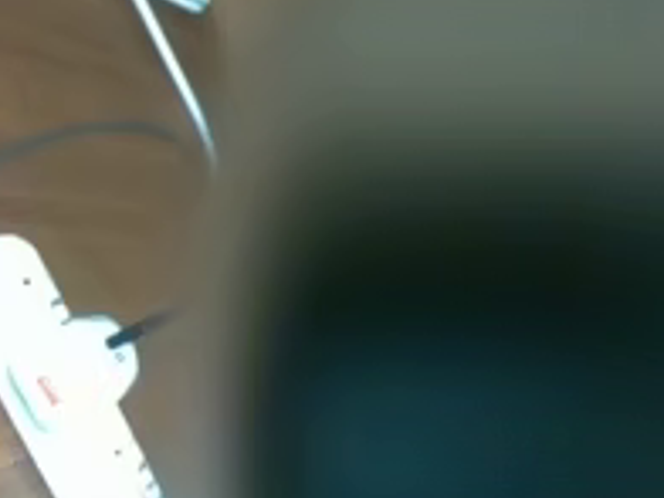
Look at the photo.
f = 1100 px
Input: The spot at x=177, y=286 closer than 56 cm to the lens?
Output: no
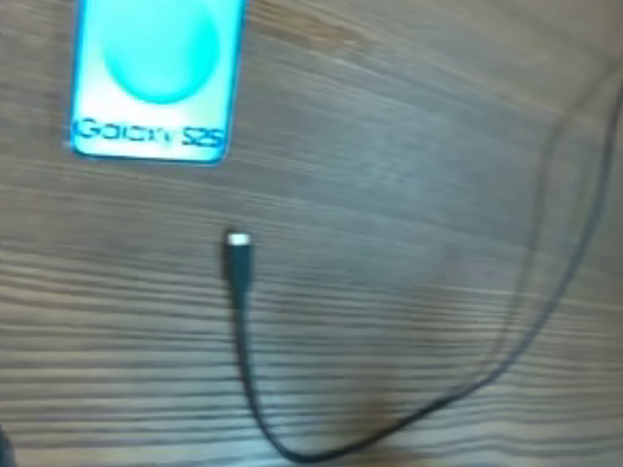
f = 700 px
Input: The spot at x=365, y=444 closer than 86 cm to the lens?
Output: yes
